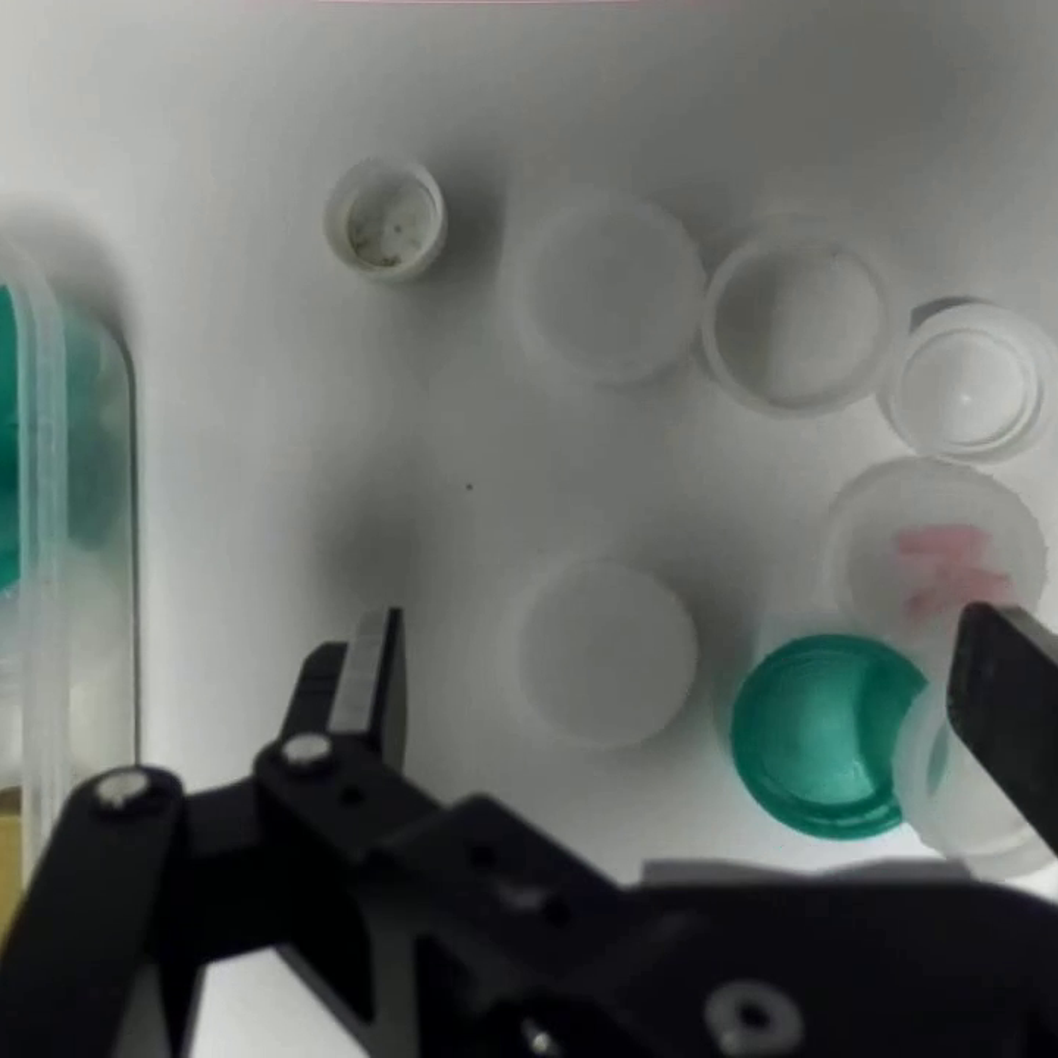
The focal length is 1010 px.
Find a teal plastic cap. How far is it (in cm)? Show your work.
Pixel: (829, 692)
Edges: (805, 831), (839, 635)
Size in the image = √((839 - 805)² + (831 - 635)²) = 199 px
Real size ≈ 4.0 cm
Depth = focal length · real size / size in the image = 1010 · 4.0 / 199 = 20.3 cm
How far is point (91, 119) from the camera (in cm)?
24.3
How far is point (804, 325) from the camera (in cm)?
21.2
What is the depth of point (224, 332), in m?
0.234
